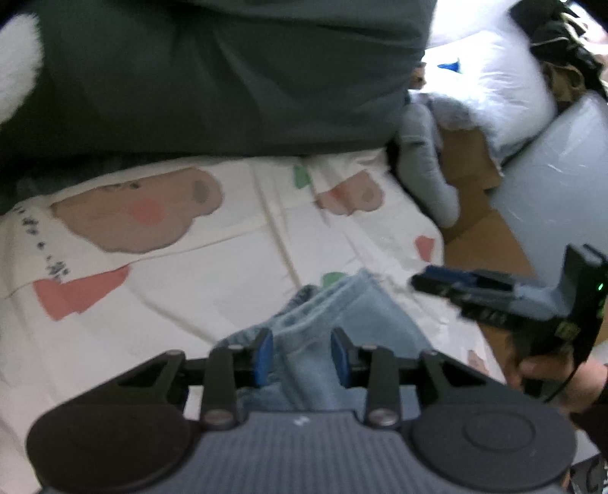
Is the surface at x=127, y=217 more distant from the camera than 0.12 meters? Return a boolean.
=> true
Looking at this photo, what's the depth of the surface at x=515, y=184?
=> 0.573 meters
How far is the surface at x=461, y=294 to the surface at x=515, y=184?
=> 0.622 meters
Find how much deeper the surface at x=347, y=93 is than the surface at x=461, y=294 in this image.
=> 0.164 meters
Can you tell if the surface at x=194, y=125 is more than 0.5 meters away from the camera? Return a boolean.
=> false
What's the distance from my viewpoint to the surface at x=464, y=480?
=> 0.035 meters
